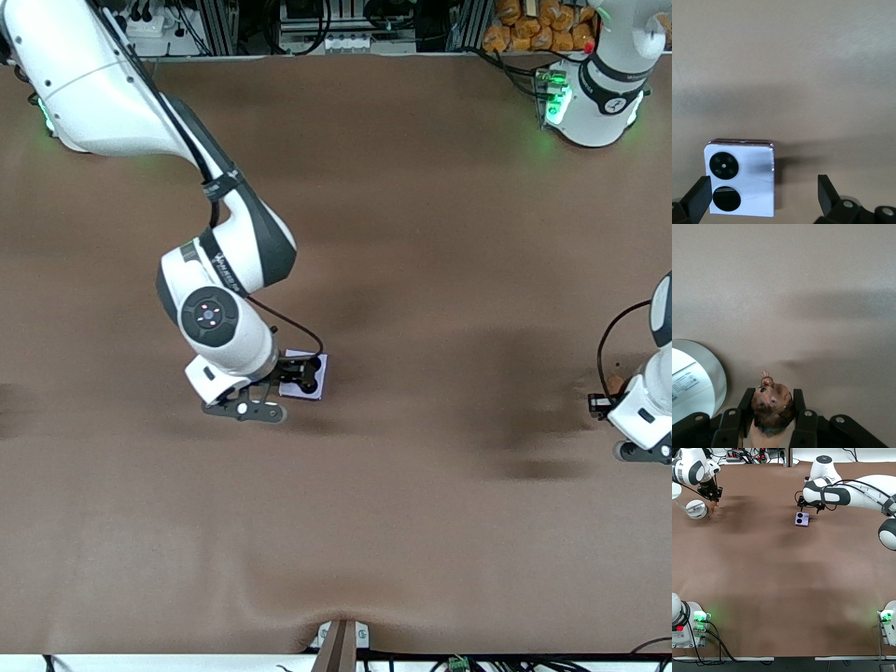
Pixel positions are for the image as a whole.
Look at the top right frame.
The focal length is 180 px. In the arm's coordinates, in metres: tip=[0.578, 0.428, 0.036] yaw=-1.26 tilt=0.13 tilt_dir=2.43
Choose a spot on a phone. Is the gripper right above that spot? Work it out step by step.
Phone: pixel (741, 180)
Where the gripper would land: (768, 167)
Offset right in the image ≈ -0.030 m
Offset up in the image ≈ -0.017 m
Image right, in the arm's axes = (cos(yaw), sin(yaw)) = (cos(-1.26), sin(-1.26)) = (0.306, -0.952)
Image up, in the arm's axes = (-sin(yaw), cos(yaw)) = (0.952, 0.306)
Move = offset right × image right + offset up × image up = -0.030 × (0.306, -0.952) + (-0.017) × (0.952, 0.306) = (-0.025, 0.023) m
Target = tip + move = (0.578, 0.428) + (-0.025, 0.023) = (0.553, 0.451) m
Distance to move = √((-0.025)² + 0.023²) = 0.034 m
Lined up (within 0.02 m)? 0.034 ≥ 0.02, so no
